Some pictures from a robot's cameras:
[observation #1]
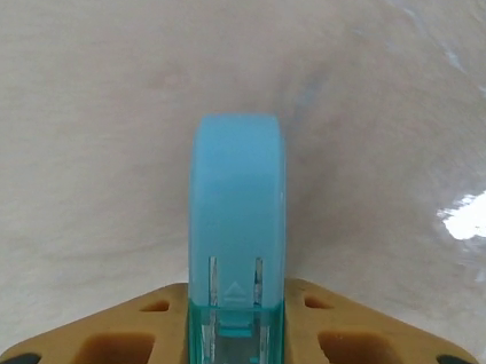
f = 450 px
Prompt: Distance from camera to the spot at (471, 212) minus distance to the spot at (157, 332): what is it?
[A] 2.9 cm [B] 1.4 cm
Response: A

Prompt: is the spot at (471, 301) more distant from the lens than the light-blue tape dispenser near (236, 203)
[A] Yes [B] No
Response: A

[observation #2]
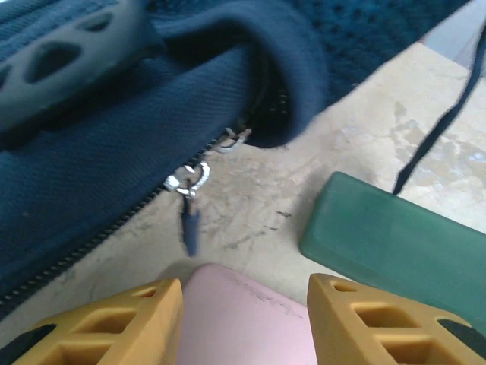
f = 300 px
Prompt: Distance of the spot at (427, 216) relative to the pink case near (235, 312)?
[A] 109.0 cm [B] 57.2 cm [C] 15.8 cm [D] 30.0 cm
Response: C

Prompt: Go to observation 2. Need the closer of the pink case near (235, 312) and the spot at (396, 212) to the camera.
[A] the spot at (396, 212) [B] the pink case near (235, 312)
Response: B

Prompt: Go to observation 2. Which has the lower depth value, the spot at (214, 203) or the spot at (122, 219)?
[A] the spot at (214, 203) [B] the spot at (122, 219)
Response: B

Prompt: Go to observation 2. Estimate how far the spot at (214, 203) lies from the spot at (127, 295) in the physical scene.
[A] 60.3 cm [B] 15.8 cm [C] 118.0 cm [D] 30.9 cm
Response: B

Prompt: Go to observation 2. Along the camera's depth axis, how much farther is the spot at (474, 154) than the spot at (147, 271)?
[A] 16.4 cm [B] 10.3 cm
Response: B

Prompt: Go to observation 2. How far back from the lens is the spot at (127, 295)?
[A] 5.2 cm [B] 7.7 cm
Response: B

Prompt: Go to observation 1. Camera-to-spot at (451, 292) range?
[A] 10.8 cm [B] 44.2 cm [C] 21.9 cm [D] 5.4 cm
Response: A

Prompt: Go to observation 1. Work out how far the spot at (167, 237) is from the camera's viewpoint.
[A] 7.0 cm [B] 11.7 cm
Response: B

